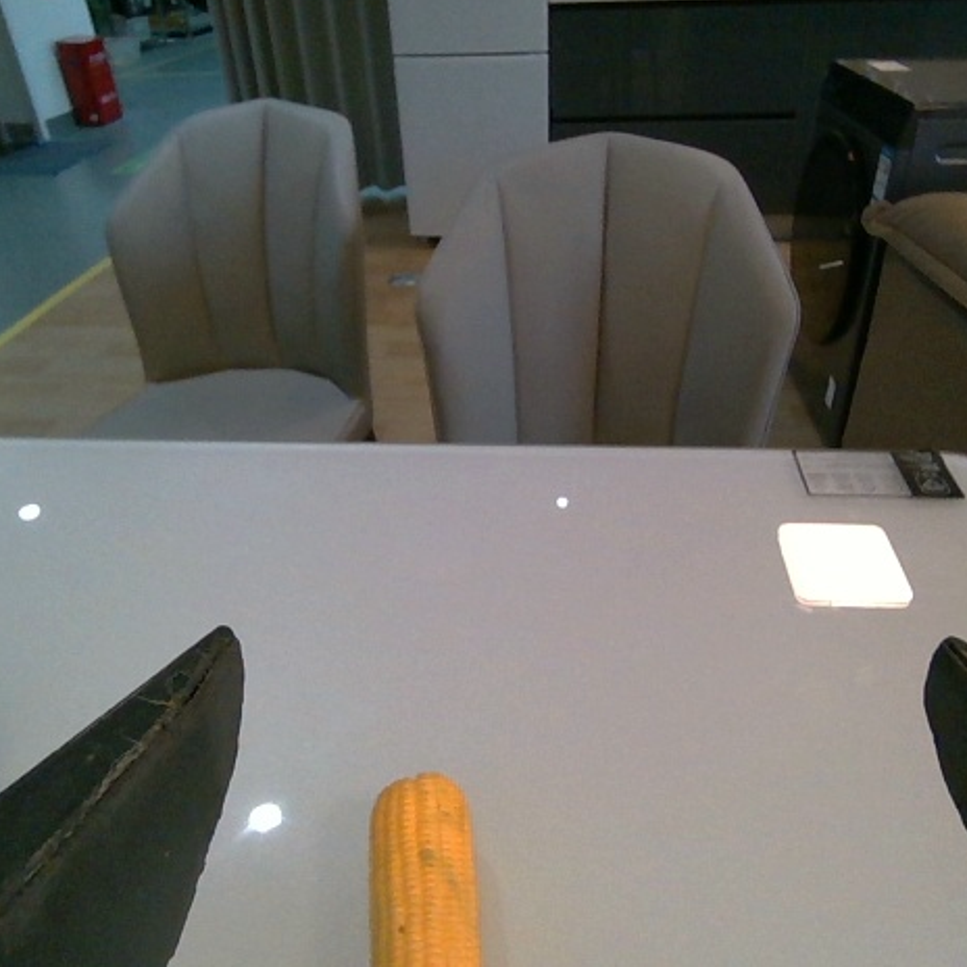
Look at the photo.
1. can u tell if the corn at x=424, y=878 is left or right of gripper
Left
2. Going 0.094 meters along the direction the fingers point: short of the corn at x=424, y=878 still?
Yes
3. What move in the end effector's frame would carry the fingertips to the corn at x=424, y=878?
Left by 0.050 meters, down by 0.280 meters, forward by 0.160 meters
